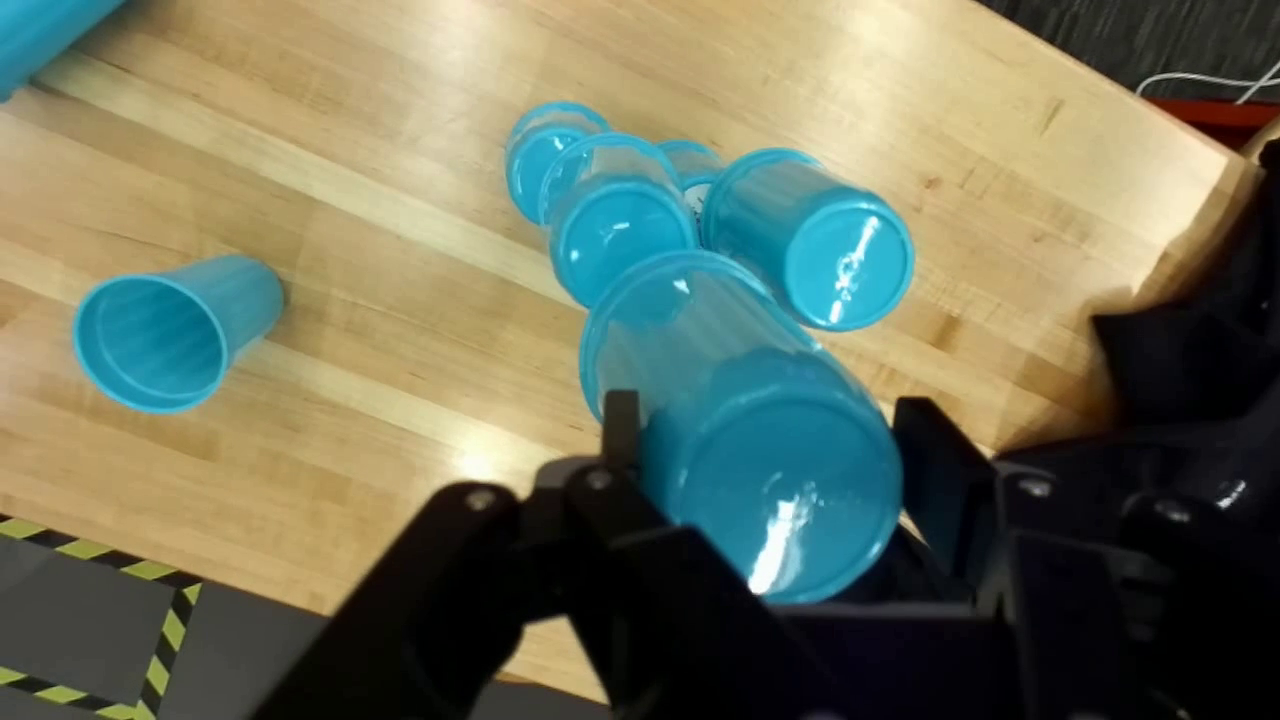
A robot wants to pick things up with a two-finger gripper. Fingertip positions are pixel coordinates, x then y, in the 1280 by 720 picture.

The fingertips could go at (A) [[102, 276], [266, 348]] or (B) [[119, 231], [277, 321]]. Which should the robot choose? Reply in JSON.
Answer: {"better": "A", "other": "slips"}

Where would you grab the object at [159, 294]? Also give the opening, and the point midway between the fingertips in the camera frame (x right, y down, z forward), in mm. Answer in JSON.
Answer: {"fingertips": [[127, 258], [227, 400]], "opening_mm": 90, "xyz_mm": [-254, -16, 404]}

